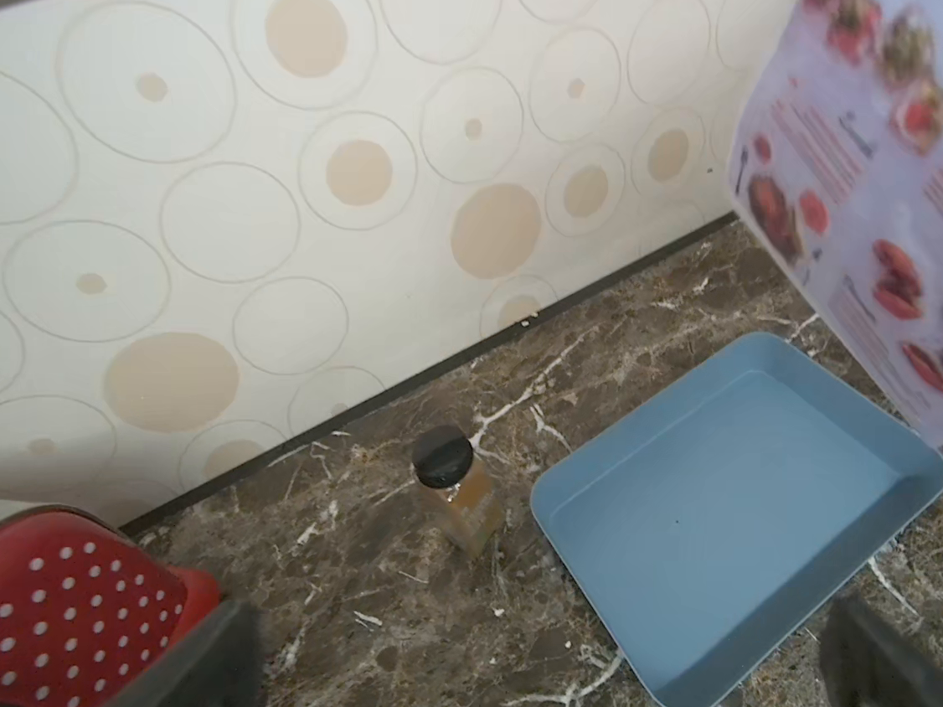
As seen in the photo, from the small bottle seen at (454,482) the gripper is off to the right.
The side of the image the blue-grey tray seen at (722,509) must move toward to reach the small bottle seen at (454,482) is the left.
